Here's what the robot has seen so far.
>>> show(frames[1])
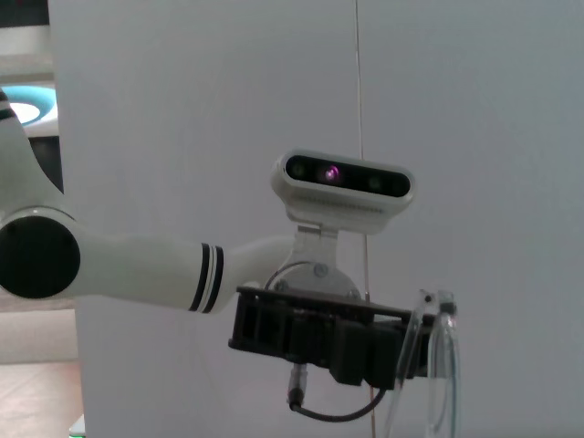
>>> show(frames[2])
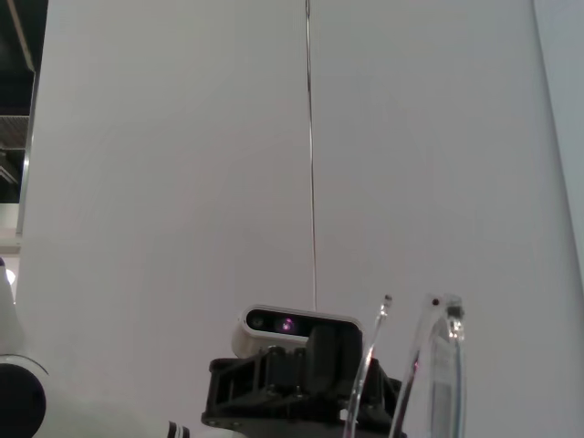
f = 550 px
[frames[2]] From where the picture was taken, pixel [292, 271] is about seventy-seven centimetres away.
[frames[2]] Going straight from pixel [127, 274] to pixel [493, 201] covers fifty-three centimetres.
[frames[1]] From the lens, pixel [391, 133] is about seventy-two centimetres away.
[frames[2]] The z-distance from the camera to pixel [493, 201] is eighty-one centimetres.
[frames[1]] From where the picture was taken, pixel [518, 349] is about seventy-three centimetres away.
